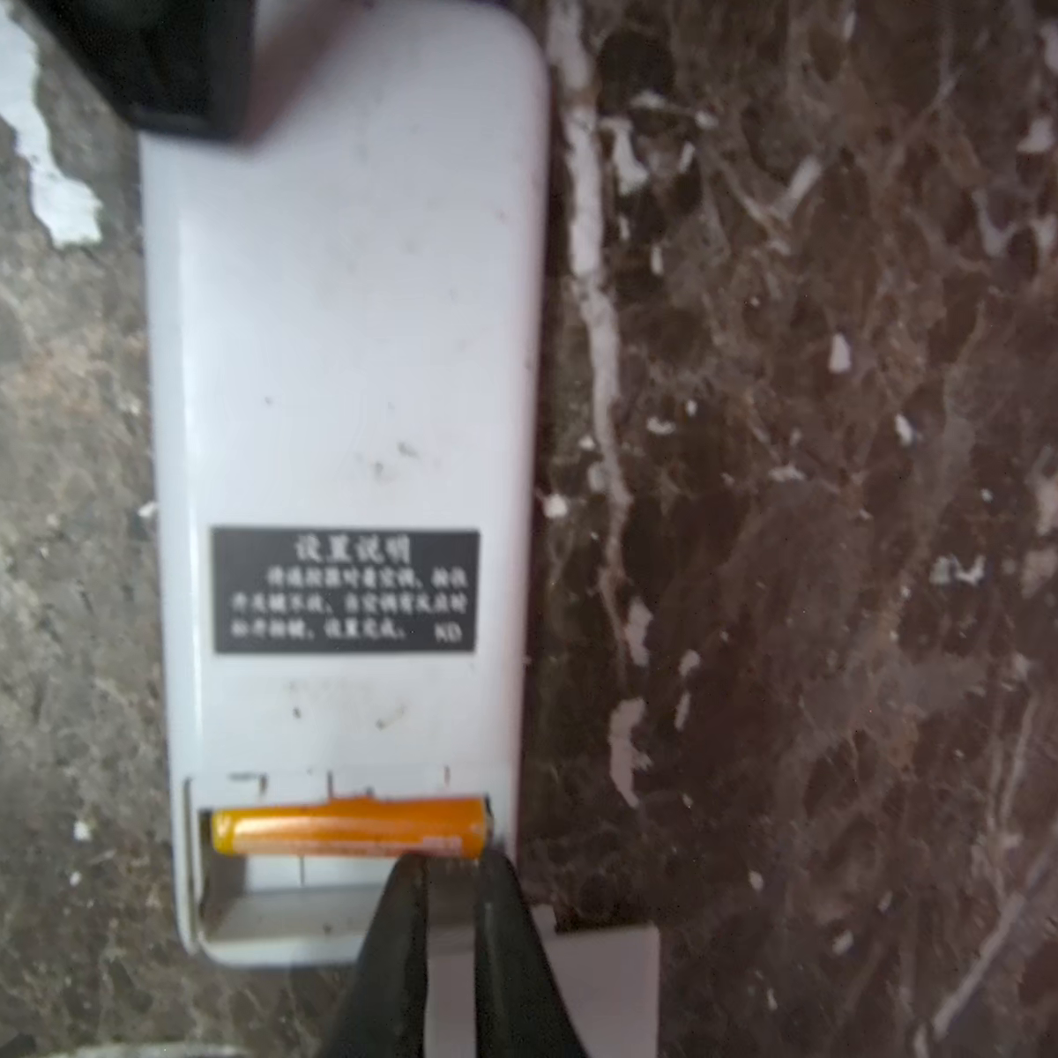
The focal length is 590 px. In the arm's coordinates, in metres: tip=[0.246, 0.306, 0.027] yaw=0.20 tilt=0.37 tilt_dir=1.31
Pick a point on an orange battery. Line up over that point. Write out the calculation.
Orange battery: at (342, 828)
Spot straight below the gripper: (437, 885)
Gap right in the picture ≈ -0.015 m
Gap up in the picture ≈ 0.011 m
Picture right, in the arm's axes = (cos(yaw), sin(yaw)) = (cos(0.20), sin(0.20)) = (0.980, 0.199)
Picture up, in the arm's axes = (-sin(yaw), cos(yaw)) = (-0.199, 0.980)
Move = gap right × picture right + gap up × picture up = -0.015 × (0.980, 0.199) + 0.011 × (-0.199, 0.980) = (-0.017, 0.008) m
New position = tip + move = (0.246, 0.306) + (-0.017, 0.008) = (0.229, 0.314) m
Length of the move = √((-0.017)² + 0.008²) = 0.019 m
Already lined up (within 0.02 m)? 0.019 < 0.02, so yes
